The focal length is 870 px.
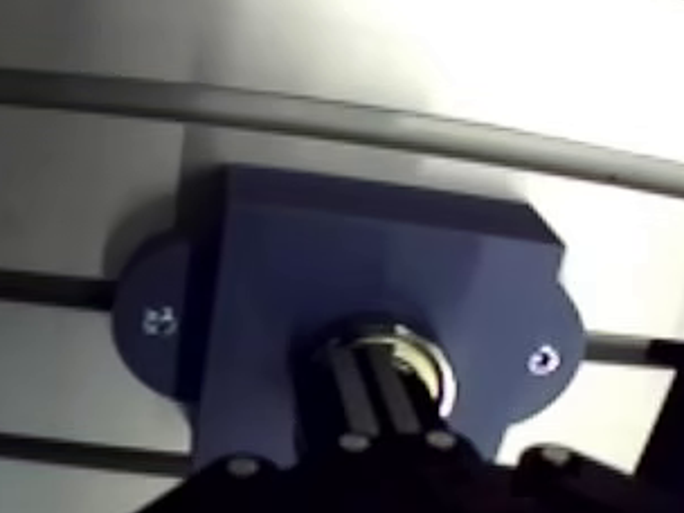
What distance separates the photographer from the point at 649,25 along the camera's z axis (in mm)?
192

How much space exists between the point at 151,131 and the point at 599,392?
0.141 meters

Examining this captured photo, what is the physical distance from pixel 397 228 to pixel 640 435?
119 millimetres

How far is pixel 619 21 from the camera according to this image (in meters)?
0.191

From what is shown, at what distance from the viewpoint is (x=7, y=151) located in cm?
18.4

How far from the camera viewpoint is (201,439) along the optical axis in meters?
0.193

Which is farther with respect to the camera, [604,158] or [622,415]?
[622,415]

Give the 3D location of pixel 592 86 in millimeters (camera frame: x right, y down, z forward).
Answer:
(60, -40, 197)

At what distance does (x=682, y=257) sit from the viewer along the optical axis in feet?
0.724

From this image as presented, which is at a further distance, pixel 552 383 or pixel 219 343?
pixel 552 383

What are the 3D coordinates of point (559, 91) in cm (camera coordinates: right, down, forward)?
(5.2, -3.9, 19.6)

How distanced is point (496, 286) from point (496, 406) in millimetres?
32

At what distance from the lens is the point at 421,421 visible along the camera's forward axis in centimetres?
15.1

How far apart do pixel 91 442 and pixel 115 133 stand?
86 mm

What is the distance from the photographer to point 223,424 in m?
0.192

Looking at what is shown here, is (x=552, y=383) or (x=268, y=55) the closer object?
(x=268, y=55)

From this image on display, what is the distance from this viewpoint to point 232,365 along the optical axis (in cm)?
18.7

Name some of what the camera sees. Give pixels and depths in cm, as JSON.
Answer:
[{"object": "bearing", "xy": [408, 347], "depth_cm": 18.3}, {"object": "dark blue housing", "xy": [383, 284], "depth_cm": 18.3}]
